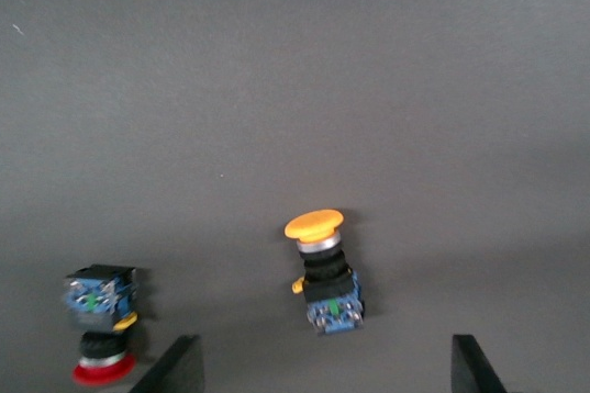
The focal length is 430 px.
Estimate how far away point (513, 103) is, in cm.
27.5
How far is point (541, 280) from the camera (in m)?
0.30
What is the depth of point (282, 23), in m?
0.27
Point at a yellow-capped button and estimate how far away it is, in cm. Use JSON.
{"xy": [313, 226], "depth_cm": 27.1}
